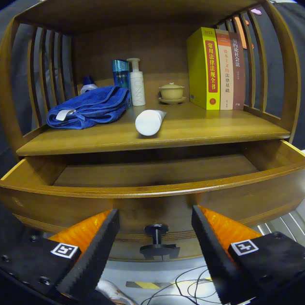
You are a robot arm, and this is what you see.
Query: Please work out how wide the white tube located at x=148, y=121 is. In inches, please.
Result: 1.5
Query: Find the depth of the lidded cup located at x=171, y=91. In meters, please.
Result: 0.435
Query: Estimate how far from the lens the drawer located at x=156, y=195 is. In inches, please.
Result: 5.3
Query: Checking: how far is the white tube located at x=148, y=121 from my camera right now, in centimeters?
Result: 22.3
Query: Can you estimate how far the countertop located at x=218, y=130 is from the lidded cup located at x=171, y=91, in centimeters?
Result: 25.2
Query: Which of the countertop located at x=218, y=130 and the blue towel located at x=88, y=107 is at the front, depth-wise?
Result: countertop
